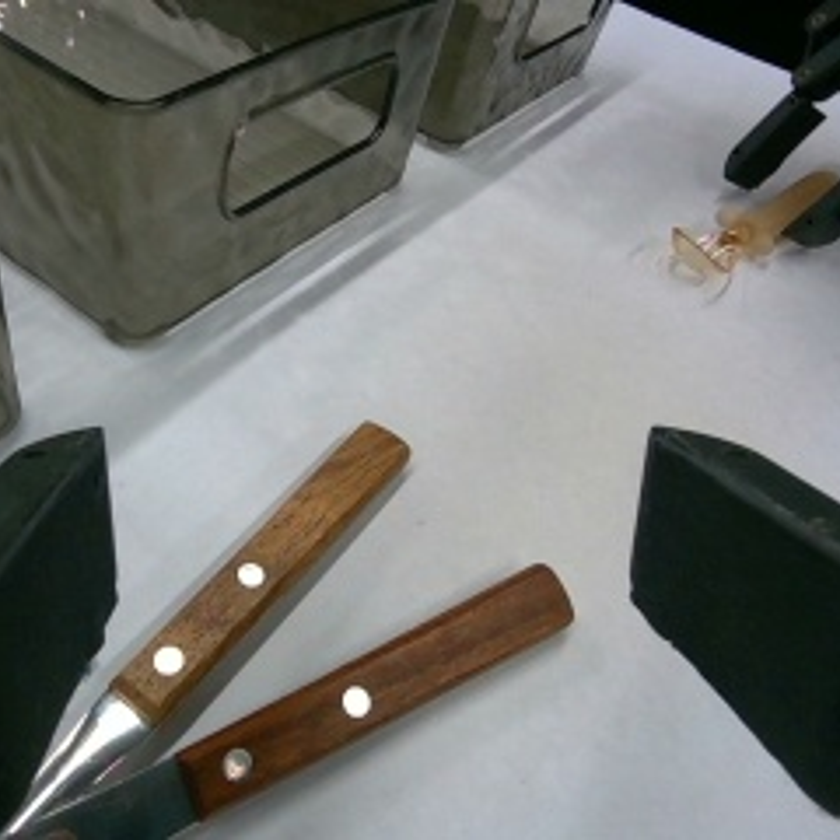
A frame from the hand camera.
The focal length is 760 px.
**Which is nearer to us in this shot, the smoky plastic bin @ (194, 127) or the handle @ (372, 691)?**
The handle.

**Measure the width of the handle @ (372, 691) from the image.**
1.4 cm.

